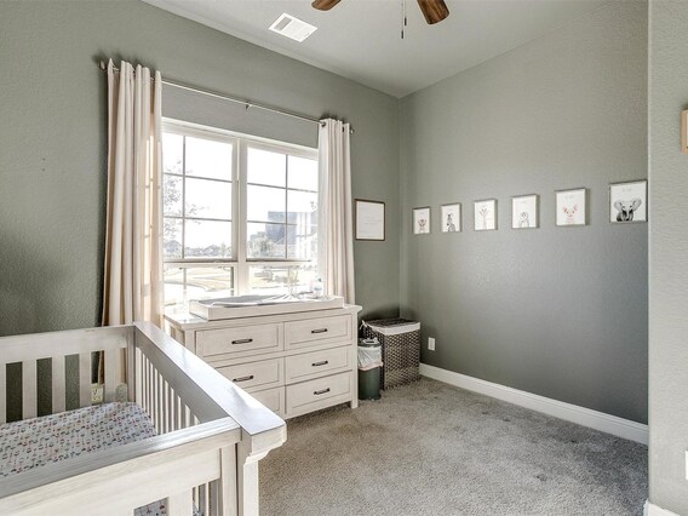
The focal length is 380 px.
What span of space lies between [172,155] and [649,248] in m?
2.67

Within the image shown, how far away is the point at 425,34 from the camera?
267cm

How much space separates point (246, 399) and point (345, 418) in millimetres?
1846

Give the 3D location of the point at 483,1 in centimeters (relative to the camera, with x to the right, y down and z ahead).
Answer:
(85, -156, 231)

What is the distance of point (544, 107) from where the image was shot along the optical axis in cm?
268

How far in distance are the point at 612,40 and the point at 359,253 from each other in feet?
7.52

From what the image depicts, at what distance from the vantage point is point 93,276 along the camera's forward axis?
2195mm

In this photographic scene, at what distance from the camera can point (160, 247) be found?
2.33 metres

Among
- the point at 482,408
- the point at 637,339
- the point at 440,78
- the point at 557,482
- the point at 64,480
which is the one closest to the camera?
the point at 64,480

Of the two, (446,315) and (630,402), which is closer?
(630,402)

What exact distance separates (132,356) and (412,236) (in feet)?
8.42

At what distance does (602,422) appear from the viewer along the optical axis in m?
2.38

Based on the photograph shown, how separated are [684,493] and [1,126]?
11.3 ft

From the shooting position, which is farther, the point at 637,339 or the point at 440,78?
the point at 440,78

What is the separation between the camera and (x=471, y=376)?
3136 millimetres

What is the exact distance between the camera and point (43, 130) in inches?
80.7

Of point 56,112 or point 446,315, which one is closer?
point 56,112

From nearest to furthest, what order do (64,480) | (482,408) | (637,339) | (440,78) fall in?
(64,480), (637,339), (482,408), (440,78)

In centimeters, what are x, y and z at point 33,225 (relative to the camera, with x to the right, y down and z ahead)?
(-164, -17, 203)

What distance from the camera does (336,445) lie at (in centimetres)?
224

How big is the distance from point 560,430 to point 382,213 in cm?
218

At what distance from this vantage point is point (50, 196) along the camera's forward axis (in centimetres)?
207

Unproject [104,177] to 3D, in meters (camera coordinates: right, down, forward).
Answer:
(-1.39, -0.47, 2.23)
